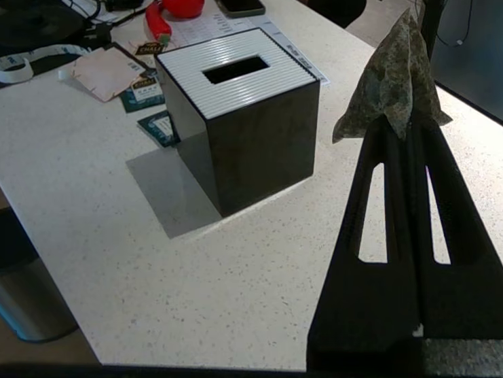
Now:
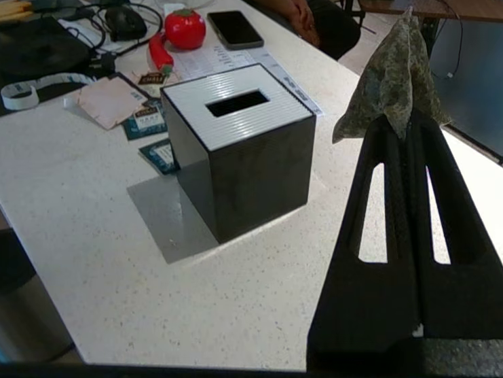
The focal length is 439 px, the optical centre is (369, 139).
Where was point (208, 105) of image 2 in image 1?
[205, 72]
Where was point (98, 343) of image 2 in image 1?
[100, 321]
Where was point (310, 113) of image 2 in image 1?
[314, 79]
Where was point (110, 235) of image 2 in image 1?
[109, 210]
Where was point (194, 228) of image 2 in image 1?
[196, 201]
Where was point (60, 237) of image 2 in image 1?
[59, 213]
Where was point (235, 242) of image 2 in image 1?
[238, 215]
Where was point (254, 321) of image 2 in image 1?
[260, 296]
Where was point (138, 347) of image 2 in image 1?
[140, 323]
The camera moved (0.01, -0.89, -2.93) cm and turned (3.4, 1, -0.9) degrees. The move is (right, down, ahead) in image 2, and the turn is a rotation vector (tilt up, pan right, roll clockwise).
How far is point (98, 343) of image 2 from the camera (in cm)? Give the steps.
Match in image 1: (100, 321)
Lens distortion: small
Corrected for the turn = (100, 321) rotated by (-3.4, -1, 0.9) degrees = (79, 350)
Disparity in x = 79 - 98 = -19 px
Pixels from centre = 79 - 369 = -290 px
Depth = (focal length * move right - pixels from centre * move ahead) / disparity = (439 * 0.01 - (-290) * (-2.93)) / (-19) = (4.39 - 849.7) / (-19) = -845.31 / (-19) = 44.5 cm
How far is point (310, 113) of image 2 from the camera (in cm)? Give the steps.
Match in image 1: (314, 79)
Lens distortion: small
Corrected for the turn = (314, 79) rotated by (-3.4, -1, 0.9) degrees = (307, 104)
Disparity in y = 104 - 113 = -9 px, too small to triangulate
Depth by eye ~ 52.2 cm
